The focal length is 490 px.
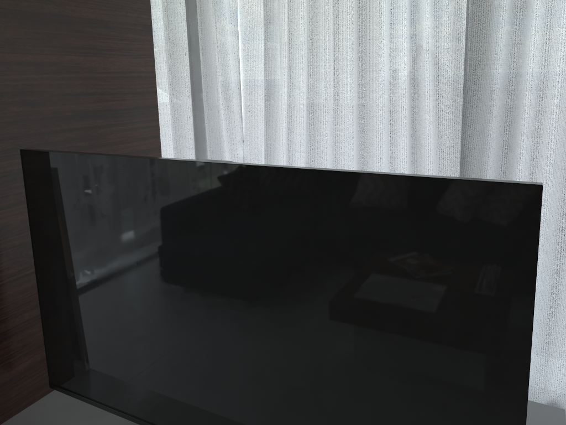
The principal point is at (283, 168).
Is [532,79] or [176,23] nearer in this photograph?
[532,79]

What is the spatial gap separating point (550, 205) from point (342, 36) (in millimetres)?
1130

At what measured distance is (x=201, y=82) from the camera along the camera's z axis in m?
2.67

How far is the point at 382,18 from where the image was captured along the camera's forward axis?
7.13 feet

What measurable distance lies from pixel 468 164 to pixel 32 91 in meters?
1.64

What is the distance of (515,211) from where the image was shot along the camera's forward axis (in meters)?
0.75

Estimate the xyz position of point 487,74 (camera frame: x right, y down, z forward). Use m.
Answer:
(0.82, -0.38, 1.96)

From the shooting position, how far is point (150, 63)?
183cm

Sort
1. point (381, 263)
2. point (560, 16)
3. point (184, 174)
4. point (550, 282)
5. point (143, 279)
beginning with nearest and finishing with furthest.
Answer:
point (381, 263), point (184, 174), point (143, 279), point (560, 16), point (550, 282)

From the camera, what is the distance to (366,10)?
2.13 meters

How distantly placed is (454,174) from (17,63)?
5.53 ft

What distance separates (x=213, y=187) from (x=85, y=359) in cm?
69

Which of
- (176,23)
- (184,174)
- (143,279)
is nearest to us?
(184,174)

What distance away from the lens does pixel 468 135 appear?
2.01 meters

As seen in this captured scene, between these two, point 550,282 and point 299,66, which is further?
point 299,66

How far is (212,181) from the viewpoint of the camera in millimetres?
1014

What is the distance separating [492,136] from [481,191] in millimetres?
1370

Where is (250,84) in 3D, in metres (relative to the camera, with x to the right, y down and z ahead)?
(-0.17, -0.43, 2.49)

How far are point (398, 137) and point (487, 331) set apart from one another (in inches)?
57.6

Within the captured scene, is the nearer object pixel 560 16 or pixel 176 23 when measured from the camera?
pixel 560 16

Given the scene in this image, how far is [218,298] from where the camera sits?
3.49ft

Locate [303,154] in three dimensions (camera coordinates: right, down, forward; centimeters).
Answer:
(10, -7, 247)

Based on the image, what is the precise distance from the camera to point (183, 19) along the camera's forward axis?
2674 mm
